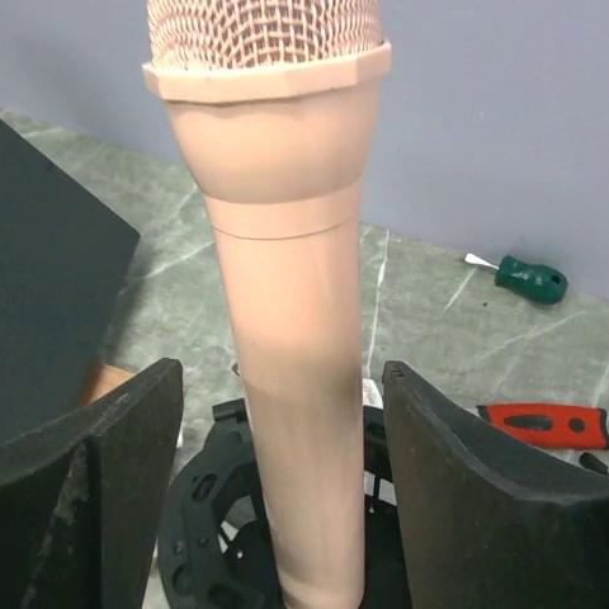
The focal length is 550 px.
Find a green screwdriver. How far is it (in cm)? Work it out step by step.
Location: (534, 282)
Endpoints: (464, 259), (565, 292)
Size in the image = √((565 − 464)² + (292 − 259)²) = 106 px
Actual size ≈ 9.2 cm
Depth = focal length × actual size / size in the image = 550 × 9.2 / 106 = 47.7 cm
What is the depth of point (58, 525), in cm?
7.4
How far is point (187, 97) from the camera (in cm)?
9.7
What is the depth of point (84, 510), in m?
0.08
